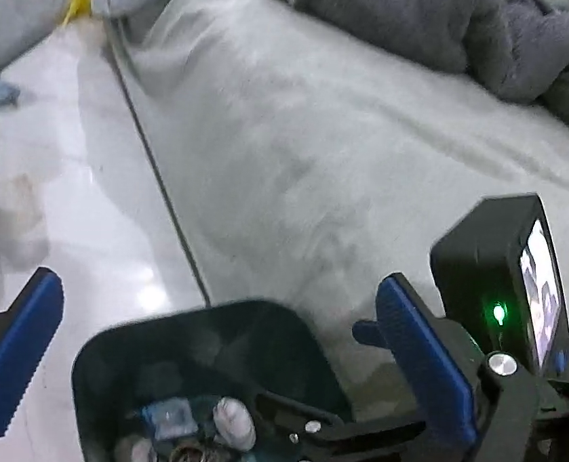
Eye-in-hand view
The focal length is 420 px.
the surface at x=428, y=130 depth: 363 mm.
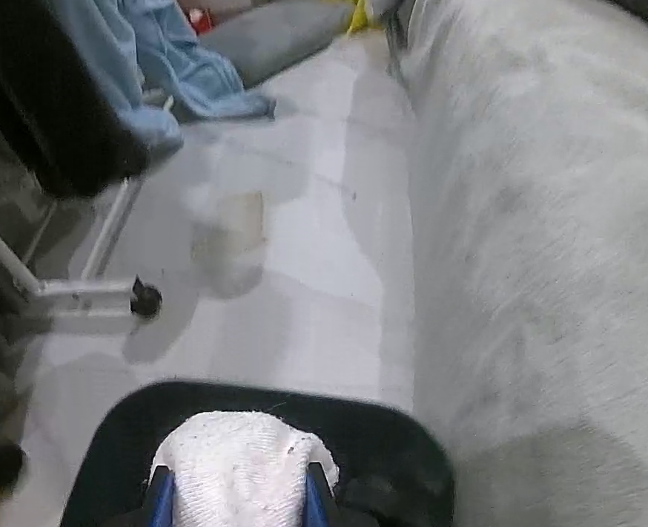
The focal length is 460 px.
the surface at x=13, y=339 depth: 650 mm.
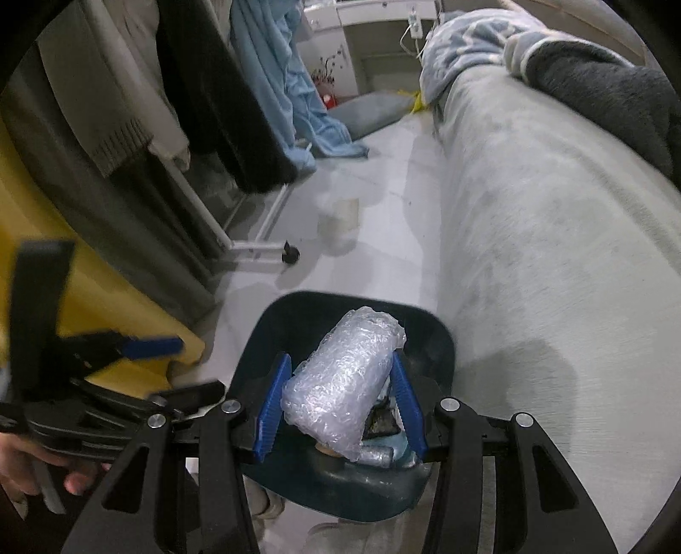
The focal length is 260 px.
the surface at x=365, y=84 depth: 1203 mm.
